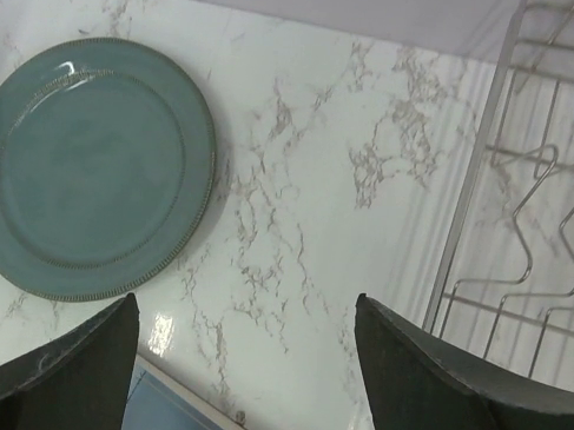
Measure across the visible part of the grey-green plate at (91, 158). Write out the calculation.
True span ≈ 22.1 cm
Opposite edges: (88, 40), (88, 299)
Span in pixels = 299 - 40 = 259 px
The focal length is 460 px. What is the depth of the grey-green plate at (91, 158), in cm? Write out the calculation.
Distance from the camera = focal length × true span / span in pixels = 460 × 22.1 / 259 = 39.3 cm
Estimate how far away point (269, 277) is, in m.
0.358
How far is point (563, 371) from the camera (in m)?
0.317
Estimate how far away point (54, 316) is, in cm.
38.1
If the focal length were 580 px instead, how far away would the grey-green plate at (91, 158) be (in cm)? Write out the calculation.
Distance from the camera = focal length × true span / span in pixels = 580 × 22.1 / 259 = 49.5 cm
